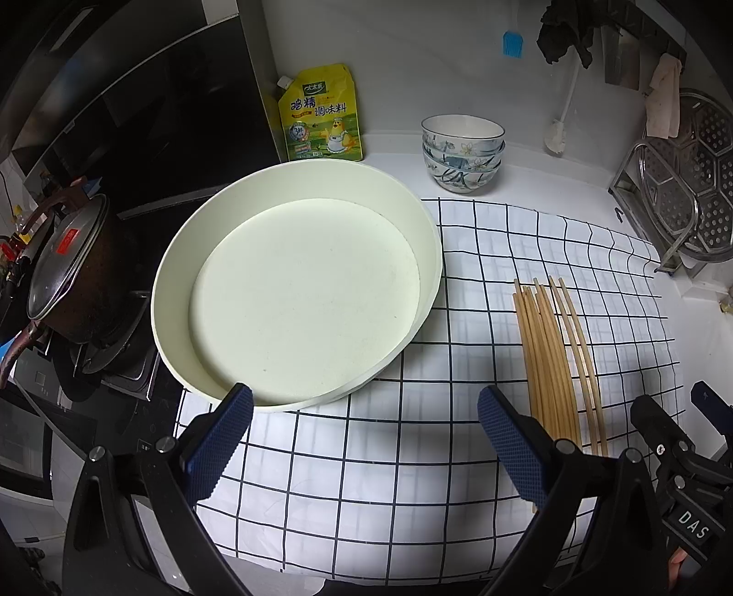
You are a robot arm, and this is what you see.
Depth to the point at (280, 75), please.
31.7 cm.
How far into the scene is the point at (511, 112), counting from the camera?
33.8 cm.
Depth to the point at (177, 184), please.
40.9 cm.
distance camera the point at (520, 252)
32.0 cm.
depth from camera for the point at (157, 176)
38.5 cm.
